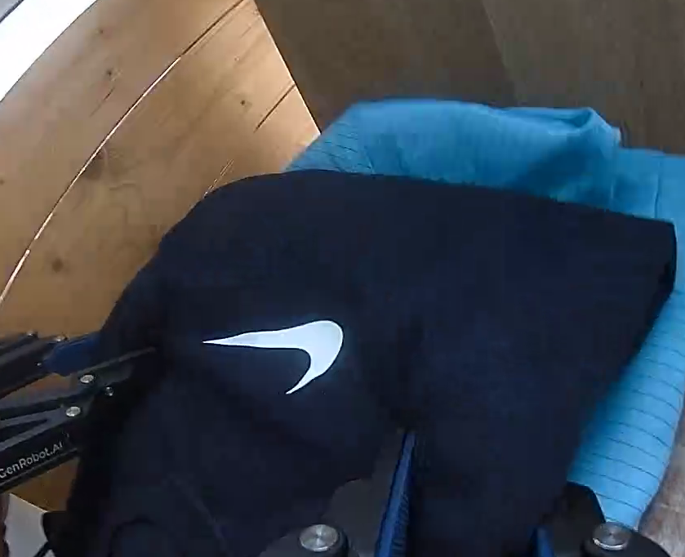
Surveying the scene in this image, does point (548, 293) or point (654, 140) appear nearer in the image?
point (548, 293)

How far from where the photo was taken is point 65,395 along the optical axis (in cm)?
20.1

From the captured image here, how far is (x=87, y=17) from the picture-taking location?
0.34 meters

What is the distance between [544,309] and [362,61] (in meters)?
0.25

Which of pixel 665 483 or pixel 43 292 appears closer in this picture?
pixel 665 483

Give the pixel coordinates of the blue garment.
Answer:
(675, 340)

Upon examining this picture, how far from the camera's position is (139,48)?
1.194 ft

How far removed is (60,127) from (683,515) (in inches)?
17.85

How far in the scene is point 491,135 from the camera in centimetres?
19.3

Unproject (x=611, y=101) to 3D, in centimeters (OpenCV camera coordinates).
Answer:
(12.8, -9.2, 21.5)

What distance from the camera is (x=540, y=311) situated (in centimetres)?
12.8

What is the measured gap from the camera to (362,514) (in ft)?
0.29

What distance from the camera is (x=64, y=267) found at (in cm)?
33.5

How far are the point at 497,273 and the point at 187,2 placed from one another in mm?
390

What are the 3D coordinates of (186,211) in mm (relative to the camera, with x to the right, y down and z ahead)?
(-127, -55, 392)

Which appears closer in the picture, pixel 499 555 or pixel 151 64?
pixel 499 555

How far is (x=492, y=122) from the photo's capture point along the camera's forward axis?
194 millimetres

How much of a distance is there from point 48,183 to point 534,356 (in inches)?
13.96
